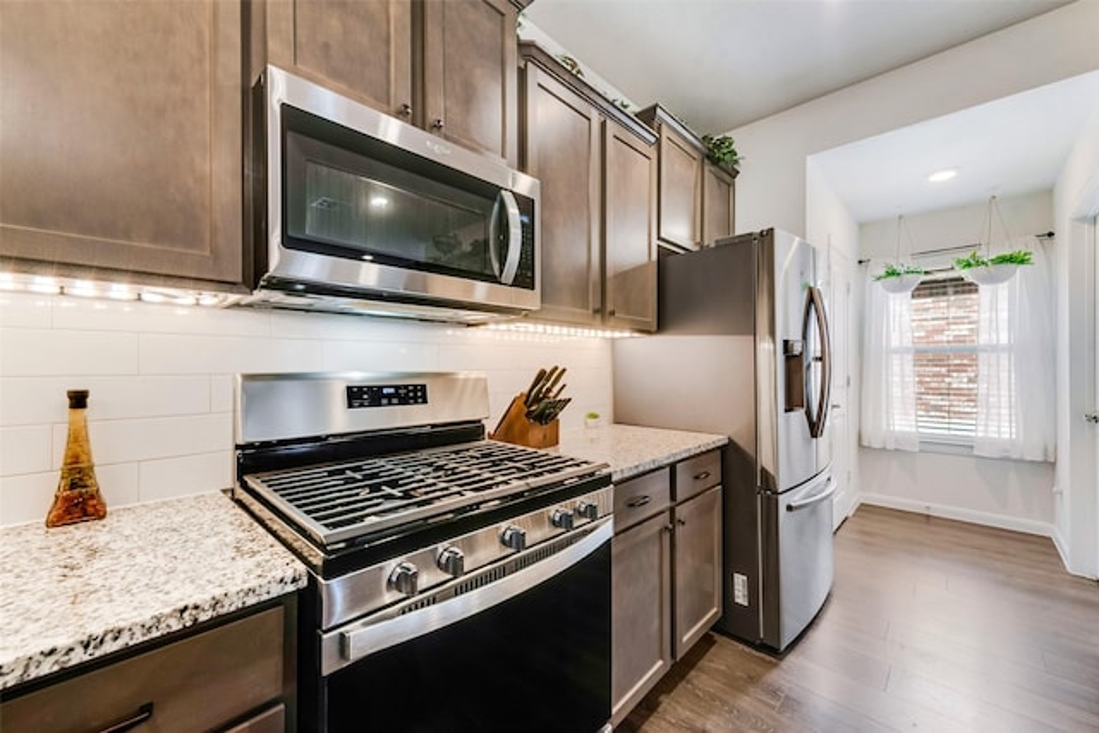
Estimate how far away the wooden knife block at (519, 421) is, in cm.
180.8
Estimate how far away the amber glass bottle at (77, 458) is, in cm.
99.0
